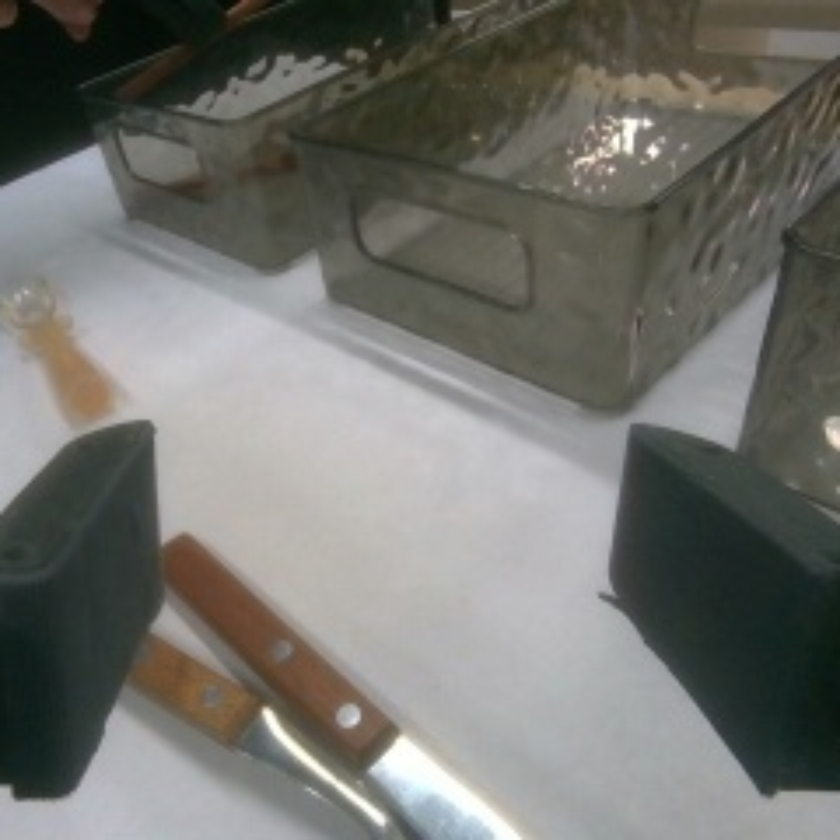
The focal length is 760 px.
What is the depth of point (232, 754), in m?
0.192
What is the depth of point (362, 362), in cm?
30.8
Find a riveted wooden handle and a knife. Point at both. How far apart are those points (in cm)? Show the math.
Riveted wooden handle: pixel (341, 715), depth ≈ 17.7 cm
Knife: pixel (404, 775), depth ≈ 16.8 cm
Offset across the image ≈ 1.7 cm
Depth offset = 17.7 − 16.8 = 0.9 cm
Total distance = √(offset across the image² + depth offset²) = √(1.7² + 0.9²) = 1.9 cm
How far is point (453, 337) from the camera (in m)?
0.295
